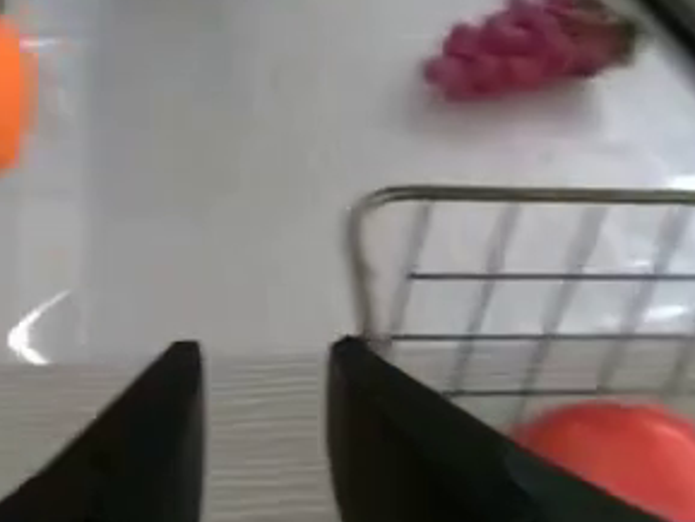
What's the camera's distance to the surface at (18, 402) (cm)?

30.9 cm.

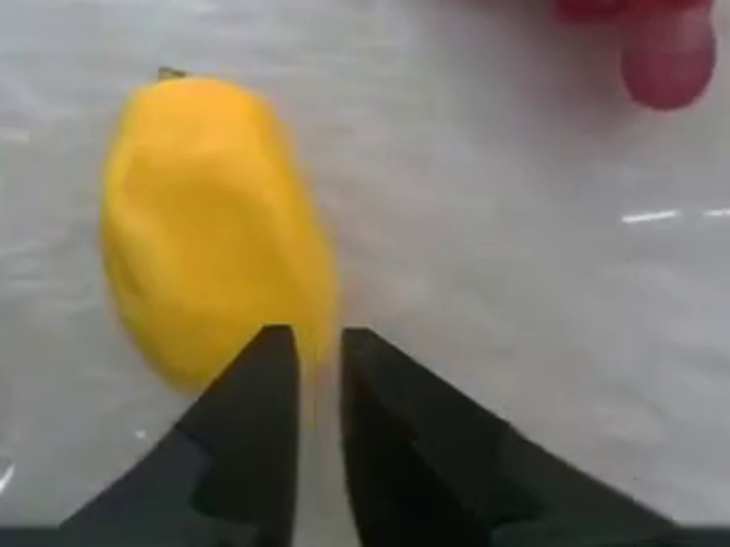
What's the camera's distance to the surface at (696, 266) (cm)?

18.8 cm.

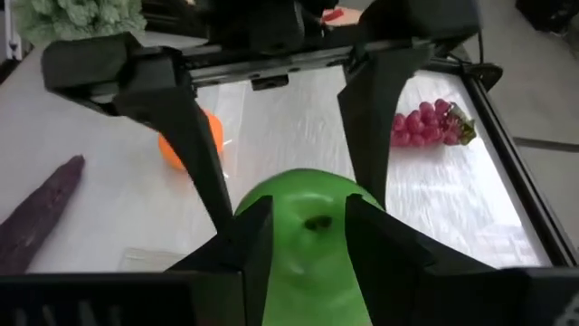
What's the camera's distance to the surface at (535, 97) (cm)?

200.5 cm.

